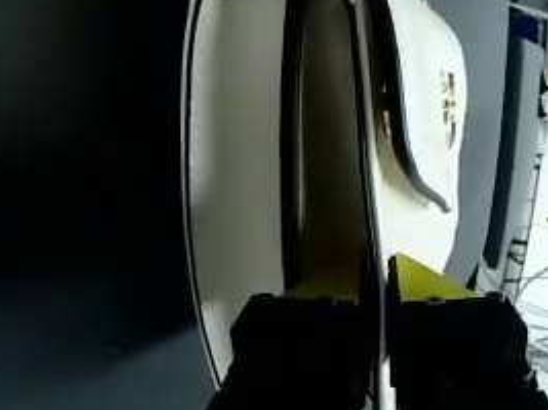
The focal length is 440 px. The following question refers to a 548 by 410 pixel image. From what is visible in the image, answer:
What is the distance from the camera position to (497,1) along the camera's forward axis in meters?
0.564

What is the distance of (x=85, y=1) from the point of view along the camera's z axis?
10.6cm

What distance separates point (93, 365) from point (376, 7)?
5.64 inches

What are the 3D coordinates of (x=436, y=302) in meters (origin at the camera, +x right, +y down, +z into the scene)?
(0.033, 0.022, 0.087)

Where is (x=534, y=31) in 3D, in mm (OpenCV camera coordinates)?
(2893, -1878, 3941)

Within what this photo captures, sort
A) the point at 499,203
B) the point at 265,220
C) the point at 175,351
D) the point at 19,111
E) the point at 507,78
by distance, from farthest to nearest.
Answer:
the point at 499,203 → the point at 507,78 → the point at 175,351 → the point at 265,220 → the point at 19,111

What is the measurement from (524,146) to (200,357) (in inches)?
53.90

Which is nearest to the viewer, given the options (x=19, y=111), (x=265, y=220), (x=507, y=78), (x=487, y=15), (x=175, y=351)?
(x=19, y=111)

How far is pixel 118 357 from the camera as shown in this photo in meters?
0.145

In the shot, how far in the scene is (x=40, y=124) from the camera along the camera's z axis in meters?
0.107

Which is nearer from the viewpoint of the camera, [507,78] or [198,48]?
[198,48]

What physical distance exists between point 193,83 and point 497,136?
0.738m

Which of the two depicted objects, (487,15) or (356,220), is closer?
(356,220)

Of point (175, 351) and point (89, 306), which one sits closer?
point (89, 306)

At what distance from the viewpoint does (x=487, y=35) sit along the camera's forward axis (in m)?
0.527

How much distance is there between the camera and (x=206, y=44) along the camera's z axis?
0.114m

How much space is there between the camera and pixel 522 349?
72 mm

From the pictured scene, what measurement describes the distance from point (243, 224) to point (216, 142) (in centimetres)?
2.5

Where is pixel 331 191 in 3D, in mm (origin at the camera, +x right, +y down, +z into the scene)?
(14, -3, 109)

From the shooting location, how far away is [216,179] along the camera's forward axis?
127 mm

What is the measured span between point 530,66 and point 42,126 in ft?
4.672

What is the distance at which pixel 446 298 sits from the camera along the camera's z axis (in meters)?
0.088

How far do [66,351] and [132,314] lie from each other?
0.097 ft
